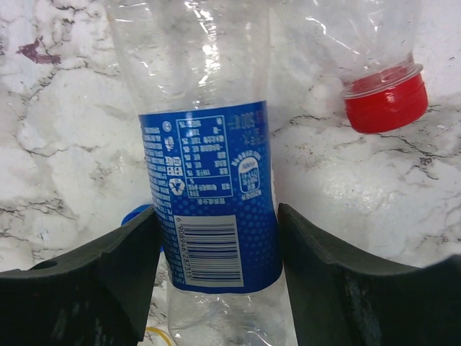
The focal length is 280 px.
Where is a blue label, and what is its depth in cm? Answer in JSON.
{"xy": [209, 155], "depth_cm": 10.9}
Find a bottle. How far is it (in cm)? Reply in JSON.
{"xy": [167, 61], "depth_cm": 15.1}
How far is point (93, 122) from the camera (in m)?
0.170
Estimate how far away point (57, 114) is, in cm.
17.3
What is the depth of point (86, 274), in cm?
7.4
